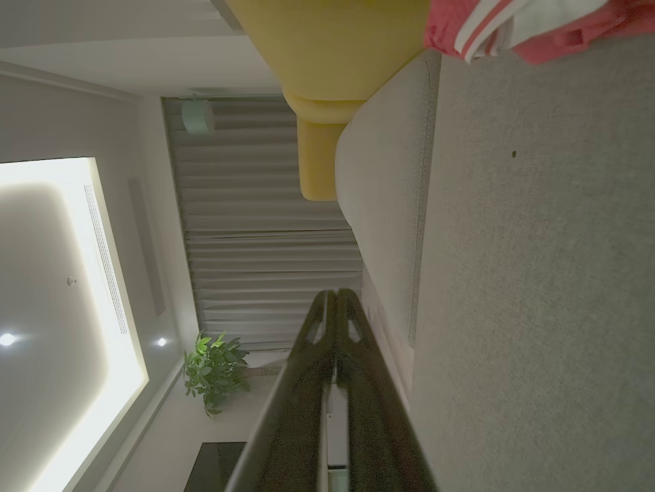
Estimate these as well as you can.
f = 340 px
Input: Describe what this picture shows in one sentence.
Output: A sideways view of a living room, with a dark gripper in front of a grey sofa, a yellow piece of furniture or cushion, some red and white fabric, closed curtains, a leafy plant and a lit ceiling.
Input: Please report the distance between the lens and the garment at (510, 24). Answer in centimeters. Format: JSON
Output: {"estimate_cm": 14}
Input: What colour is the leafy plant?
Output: The plant is green.
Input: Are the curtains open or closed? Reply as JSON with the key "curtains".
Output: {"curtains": "closed"}
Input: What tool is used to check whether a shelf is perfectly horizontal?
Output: A spirit level
